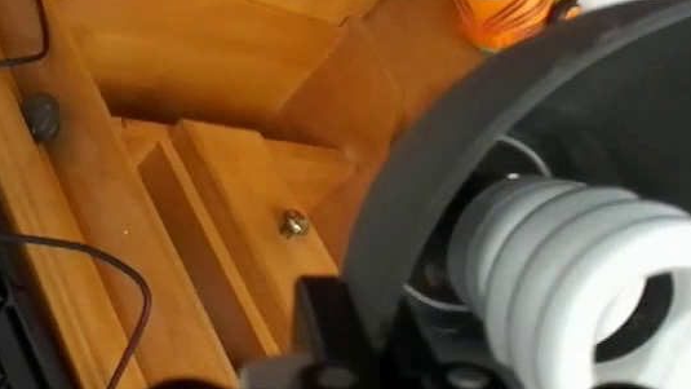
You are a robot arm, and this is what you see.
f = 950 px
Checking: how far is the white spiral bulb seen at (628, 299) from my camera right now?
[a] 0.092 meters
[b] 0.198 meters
b

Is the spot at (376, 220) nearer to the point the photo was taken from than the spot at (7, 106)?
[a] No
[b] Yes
b

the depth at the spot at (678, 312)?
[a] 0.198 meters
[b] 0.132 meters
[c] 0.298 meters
a

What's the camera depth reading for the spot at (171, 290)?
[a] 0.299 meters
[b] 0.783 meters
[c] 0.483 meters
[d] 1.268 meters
c

